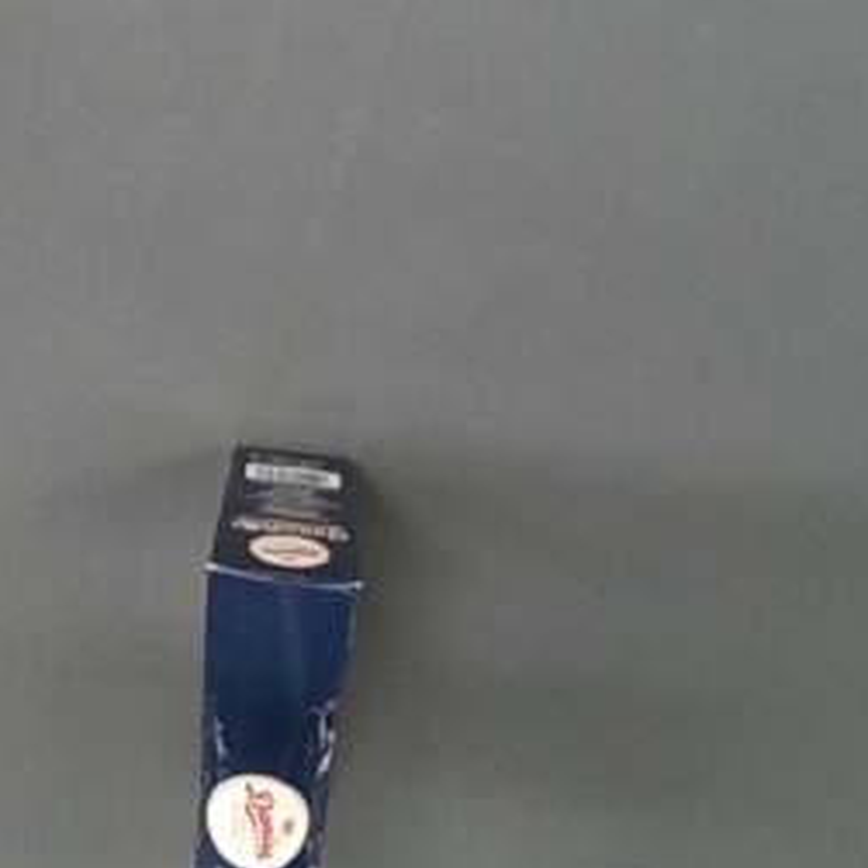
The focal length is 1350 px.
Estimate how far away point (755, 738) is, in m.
0.502
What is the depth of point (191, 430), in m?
0.467
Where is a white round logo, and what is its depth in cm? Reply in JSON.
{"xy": [257, 824], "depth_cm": 36.9}
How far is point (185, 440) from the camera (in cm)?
46.8
